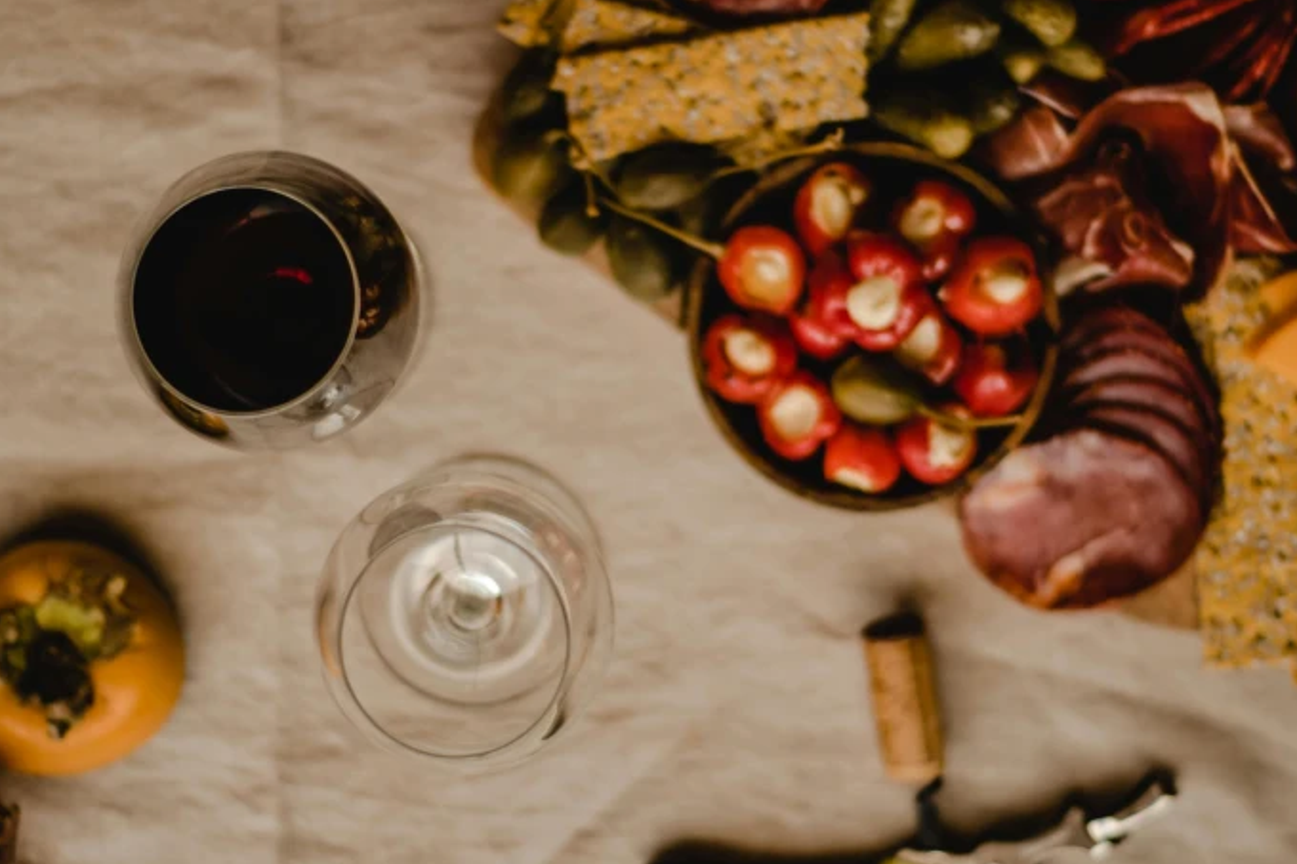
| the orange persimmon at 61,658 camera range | 47.8 centimetres |
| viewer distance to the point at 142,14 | 53.1 centimetres |
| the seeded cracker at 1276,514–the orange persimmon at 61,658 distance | 38.1 centimetres |
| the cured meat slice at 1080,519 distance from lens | 49.8 centimetres |
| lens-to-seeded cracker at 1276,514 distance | 50.1 centimetres |
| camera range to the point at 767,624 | 51.9 centimetres |
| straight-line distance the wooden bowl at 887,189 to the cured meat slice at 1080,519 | 12.1 centimetres |
